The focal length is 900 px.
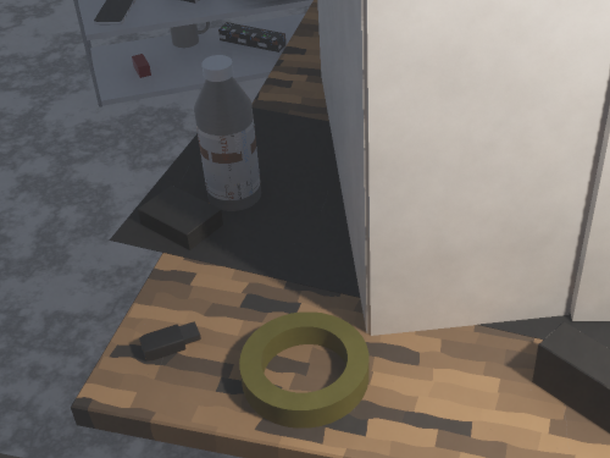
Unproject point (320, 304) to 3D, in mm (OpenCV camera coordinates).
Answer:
(15, 73, 872)

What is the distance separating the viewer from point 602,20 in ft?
2.099

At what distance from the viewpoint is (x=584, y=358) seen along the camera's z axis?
73.5cm

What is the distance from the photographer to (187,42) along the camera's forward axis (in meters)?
2.573

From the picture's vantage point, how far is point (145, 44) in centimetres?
260.9

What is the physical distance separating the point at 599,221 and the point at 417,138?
7.21 inches

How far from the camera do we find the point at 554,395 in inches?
30.21

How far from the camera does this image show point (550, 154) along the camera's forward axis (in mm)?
716

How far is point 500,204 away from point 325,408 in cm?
22.4

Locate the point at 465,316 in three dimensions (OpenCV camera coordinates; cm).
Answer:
(14.9, 8.2, 83.1)

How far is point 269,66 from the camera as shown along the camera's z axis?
248.4 centimetres

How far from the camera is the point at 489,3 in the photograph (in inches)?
24.61

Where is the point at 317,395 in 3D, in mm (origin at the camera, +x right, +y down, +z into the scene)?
(11, 139, 758)

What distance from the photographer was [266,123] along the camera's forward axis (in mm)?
1112
